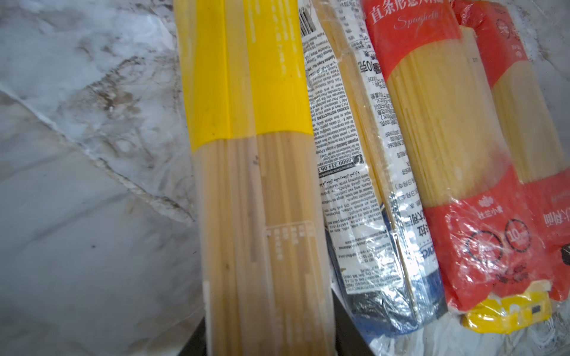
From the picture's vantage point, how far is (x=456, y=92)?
152mm

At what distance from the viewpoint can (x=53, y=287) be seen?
113 mm

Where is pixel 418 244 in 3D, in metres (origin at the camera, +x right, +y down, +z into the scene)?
(0.097, 0.037, 0.141)

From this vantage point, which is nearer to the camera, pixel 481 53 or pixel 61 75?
pixel 61 75

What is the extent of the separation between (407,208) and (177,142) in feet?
0.547

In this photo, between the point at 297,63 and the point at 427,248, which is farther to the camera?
the point at 427,248

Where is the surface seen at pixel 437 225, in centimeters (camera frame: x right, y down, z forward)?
(11.5, 2.6, 14.7)

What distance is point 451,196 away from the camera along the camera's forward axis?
142 mm

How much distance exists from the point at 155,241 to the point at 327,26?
181 mm

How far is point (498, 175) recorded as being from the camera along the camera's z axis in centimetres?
14.5

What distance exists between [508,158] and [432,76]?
0.083 metres

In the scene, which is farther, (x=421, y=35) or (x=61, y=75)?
(x=421, y=35)

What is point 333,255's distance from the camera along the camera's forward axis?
149 mm

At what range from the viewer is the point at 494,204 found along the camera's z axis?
140mm

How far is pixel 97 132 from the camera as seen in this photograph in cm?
12.7

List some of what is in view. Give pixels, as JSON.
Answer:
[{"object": "bag", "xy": [268, 216]}]

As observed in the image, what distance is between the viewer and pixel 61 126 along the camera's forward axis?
0.123 meters

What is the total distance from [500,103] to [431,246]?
162mm
